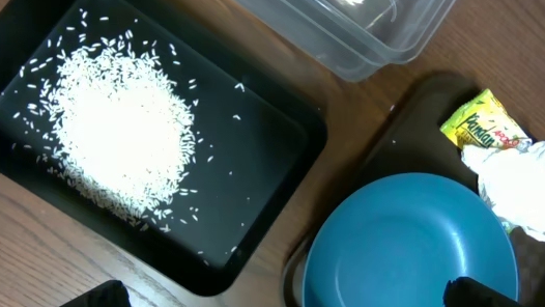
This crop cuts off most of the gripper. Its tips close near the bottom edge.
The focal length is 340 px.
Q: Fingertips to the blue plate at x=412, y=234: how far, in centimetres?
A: around 27.8 cm
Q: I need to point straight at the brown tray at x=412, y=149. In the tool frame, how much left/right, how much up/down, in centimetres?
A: 13.1 cm to the right; 5.4 cm down
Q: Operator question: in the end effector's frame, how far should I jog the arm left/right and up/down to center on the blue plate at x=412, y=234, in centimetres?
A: 12.9 cm to the right; 12.9 cm down
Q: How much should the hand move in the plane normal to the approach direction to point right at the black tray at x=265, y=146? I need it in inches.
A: 0.7 in to the left; 1.7 in down
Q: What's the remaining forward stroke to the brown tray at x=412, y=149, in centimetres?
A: around 25.3 cm
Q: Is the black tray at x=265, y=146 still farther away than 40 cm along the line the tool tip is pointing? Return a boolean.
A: false
